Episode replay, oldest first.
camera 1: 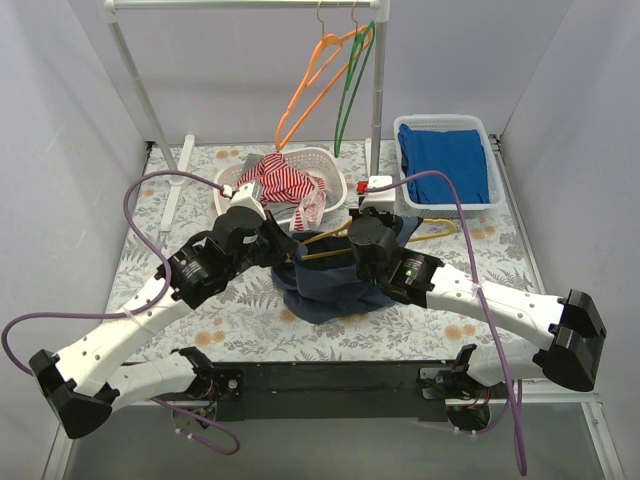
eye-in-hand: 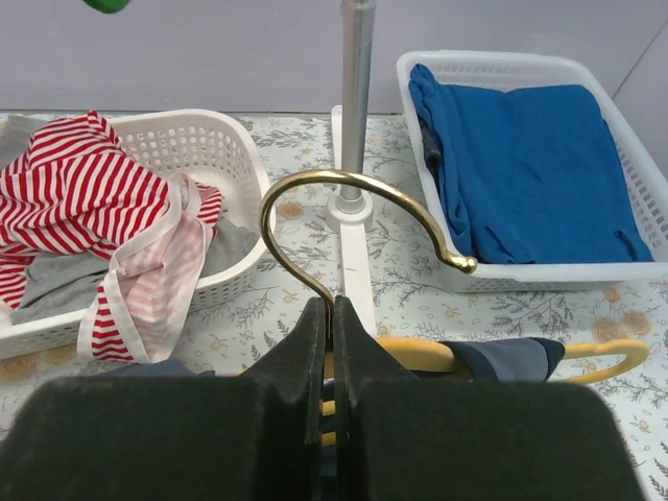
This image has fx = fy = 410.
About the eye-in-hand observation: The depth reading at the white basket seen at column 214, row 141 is 49 centimetres.
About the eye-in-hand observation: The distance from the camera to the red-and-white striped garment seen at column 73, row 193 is 34 centimetres.
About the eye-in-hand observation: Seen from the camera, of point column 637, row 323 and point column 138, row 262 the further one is point column 637, row 323.
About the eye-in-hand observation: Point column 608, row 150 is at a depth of 48 centimetres.
